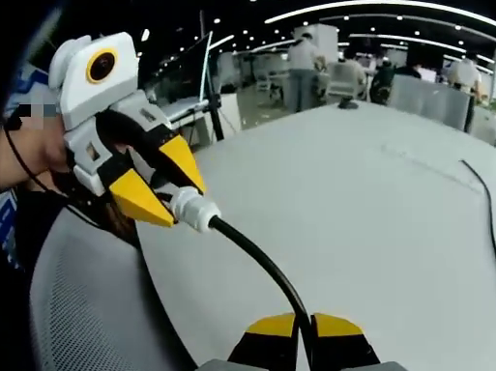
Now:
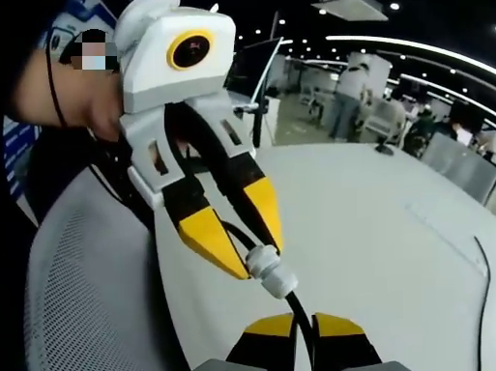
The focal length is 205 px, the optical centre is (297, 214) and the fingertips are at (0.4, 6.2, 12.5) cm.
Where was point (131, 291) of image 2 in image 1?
[130, 306]
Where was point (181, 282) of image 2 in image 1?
[171, 283]
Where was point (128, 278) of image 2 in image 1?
[124, 295]
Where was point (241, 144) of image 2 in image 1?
[155, 120]
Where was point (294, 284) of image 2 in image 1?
[214, 211]
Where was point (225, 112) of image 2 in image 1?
[142, 103]
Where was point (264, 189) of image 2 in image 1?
[178, 145]
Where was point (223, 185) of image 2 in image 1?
[144, 153]
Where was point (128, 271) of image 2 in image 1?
[123, 287]
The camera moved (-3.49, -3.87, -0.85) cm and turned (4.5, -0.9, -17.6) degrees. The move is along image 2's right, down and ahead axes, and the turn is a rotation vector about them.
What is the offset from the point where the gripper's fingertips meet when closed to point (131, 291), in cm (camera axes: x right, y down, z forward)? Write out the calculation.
Match in image 1: (130, 306)
Lens distortion: too large to triangulate
Depth by eye ≈ 19.3 cm
Right of the camera ≈ -22.3 cm
Down from the camera ≈ 10.4 cm
From the fingertips = (right, down, depth) - fingertips = (-22.3, 10.4, 19.3) - (0.4, 6.2, 12.5) = (-22.7, 4.2, 6.8) cm
Between the fingers? no
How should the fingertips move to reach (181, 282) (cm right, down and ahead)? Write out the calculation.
Match in image 1: (171, 283)
Lens distortion: too large to triangulate
Depth by eye ≈ 24.1 cm
Right of the camera ≈ -16.2 cm
Down from the camera ≈ 9.5 cm
From the fingertips = (right, down, depth) - fingertips = (-16.2, 9.5, 24.1) - (0.4, 6.2, 12.5) = (-16.6, 3.3, 11.6) cm
Between the fingers? no
